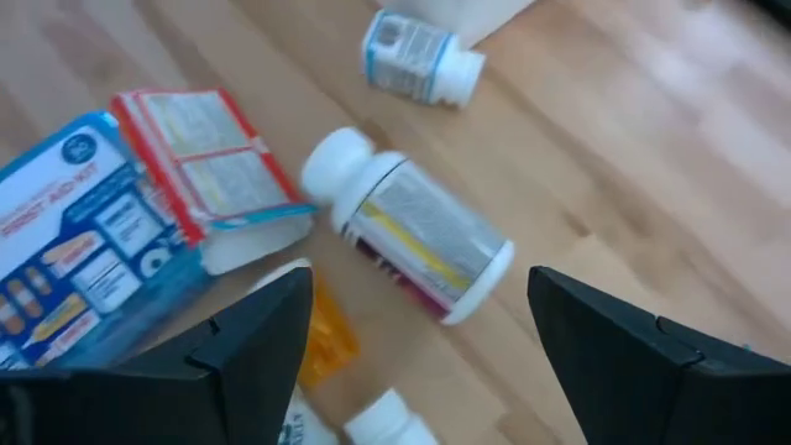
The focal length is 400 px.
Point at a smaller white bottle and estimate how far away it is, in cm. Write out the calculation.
Pixel: (420, 56)
Edge pixels: (362, 41), (476, 81)
Apparent size = sqrt((476 - 362)**2 + (81 - 41)**2) = 121 px
True size ~ 8.4 cm
Depth = focal length * true size / apparent size = 400 * 8.4 / 121 = 27.8 cm
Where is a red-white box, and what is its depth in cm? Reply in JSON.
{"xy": [211, 147], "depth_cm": 25.6}
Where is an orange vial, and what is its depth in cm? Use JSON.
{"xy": [320, 346], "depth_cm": 24.2}
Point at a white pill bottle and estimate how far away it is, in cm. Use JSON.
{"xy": [408, 235], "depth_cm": 22.4}
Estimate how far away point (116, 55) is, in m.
0.32
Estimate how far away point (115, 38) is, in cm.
32.3
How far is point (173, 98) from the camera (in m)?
0.26
